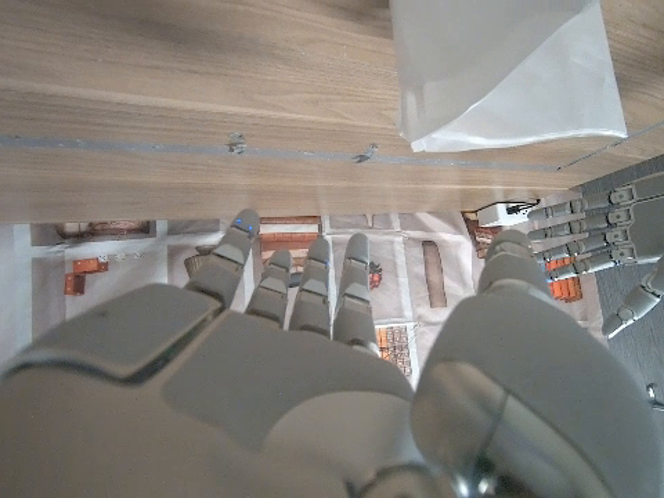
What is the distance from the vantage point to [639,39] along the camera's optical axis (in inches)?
10.69

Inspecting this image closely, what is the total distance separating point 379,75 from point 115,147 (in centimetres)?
27.4

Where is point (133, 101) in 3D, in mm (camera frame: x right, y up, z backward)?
(-165, 114, -275)

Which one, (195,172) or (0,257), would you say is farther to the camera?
(0,257)

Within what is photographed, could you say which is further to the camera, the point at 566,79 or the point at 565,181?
the point at 565,181

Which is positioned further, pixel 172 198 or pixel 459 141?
pixel 172 198

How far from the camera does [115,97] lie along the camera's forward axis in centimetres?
26.8

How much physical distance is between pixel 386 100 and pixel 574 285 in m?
0.927

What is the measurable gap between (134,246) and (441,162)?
21.74 inches

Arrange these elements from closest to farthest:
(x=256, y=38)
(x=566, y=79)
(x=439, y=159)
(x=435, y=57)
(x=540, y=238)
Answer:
(x=435, y=57) → (x=566, y=79) → (x=256, y=38) → (x=540, y=238) → (x=439, y=159)

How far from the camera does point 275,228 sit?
66.1cm

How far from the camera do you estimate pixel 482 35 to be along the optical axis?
144 millimetres

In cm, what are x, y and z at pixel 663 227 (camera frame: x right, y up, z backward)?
(35.2, 2.1, -30.1)

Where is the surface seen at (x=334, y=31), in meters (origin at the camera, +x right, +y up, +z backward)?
(0.003, 0.145, -0.228)

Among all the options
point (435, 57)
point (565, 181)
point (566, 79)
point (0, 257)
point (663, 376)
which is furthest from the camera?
point (663, 376)

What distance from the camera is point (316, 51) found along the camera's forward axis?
0.804ft

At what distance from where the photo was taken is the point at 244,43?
0.757 feet

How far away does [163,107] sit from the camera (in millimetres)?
286

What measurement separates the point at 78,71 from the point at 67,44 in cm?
2.3

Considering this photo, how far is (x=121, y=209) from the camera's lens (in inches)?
19.71

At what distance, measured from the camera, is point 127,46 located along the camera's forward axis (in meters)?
0.224

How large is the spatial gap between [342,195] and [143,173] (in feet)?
1.006

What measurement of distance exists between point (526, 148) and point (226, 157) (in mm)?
448
